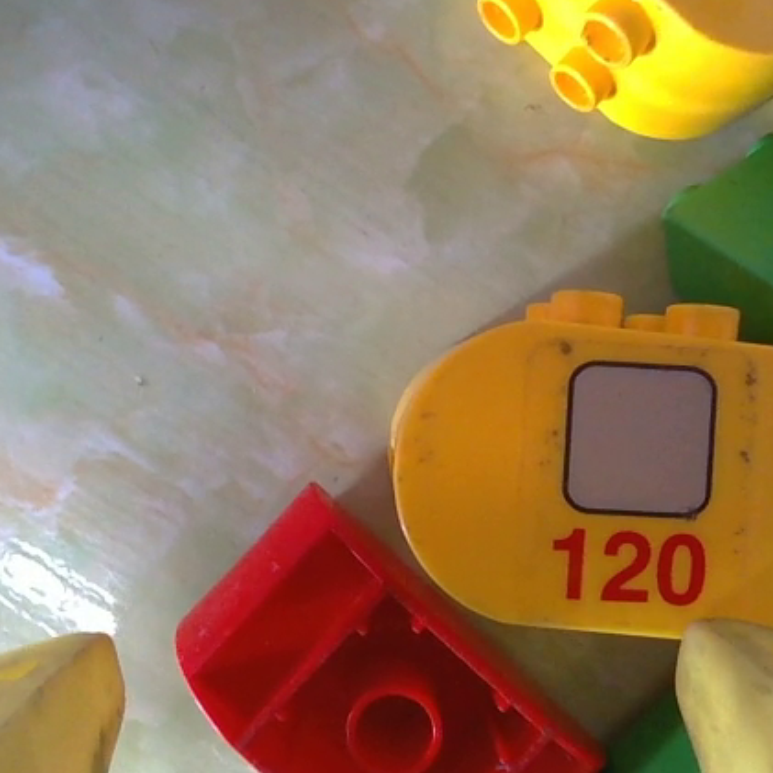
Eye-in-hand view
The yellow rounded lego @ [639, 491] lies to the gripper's right.
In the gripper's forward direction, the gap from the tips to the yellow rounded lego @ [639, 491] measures 0.6 cm.
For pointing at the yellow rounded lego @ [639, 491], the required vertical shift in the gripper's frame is up.
